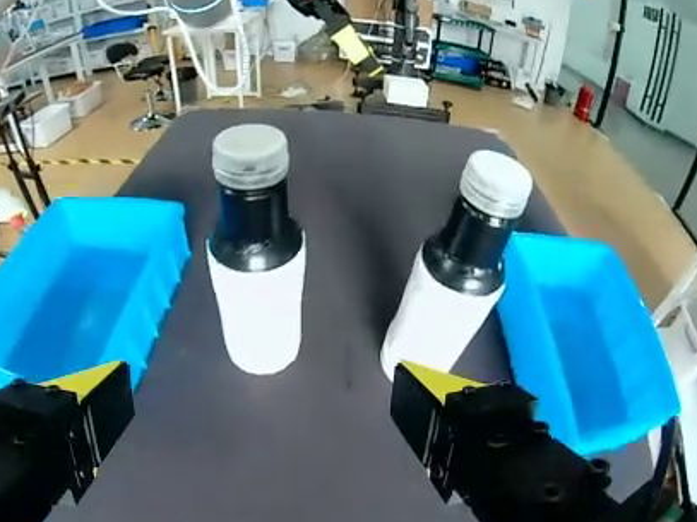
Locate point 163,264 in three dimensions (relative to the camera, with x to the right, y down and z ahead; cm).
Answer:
(-16.4, 0.4, 29.4)

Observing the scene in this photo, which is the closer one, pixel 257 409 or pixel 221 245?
pixel 221 245

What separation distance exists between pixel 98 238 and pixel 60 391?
1.146ft

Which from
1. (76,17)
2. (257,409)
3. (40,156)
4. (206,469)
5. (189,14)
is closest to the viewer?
(206,469)

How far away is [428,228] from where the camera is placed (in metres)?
0.459

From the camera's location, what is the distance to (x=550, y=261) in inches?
14.69

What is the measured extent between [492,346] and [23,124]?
2.971 m

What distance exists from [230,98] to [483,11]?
10.341ft

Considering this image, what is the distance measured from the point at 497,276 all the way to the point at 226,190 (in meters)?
0.165

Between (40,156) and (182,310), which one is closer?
(182,310)

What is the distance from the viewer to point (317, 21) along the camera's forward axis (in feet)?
10.968

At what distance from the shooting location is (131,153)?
186.3 centimetres

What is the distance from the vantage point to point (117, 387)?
0.086 m

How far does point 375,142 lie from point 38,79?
16.114 ft

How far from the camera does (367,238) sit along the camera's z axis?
43.0 cm

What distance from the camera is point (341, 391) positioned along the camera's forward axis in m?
0.289

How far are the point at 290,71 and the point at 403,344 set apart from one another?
11.462ft

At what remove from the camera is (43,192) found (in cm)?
101.6

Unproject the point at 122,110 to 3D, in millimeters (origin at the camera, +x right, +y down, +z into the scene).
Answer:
(-1770, -1221, 2310)

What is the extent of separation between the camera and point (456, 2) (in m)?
3.288

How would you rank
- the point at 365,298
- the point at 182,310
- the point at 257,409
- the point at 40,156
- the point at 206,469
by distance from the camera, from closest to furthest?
the point at 206,469, the point at 257,409, the point at 182,310, the point at 365,298, the point at 40,156

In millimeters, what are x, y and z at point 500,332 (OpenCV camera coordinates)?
(161, 75, 351)
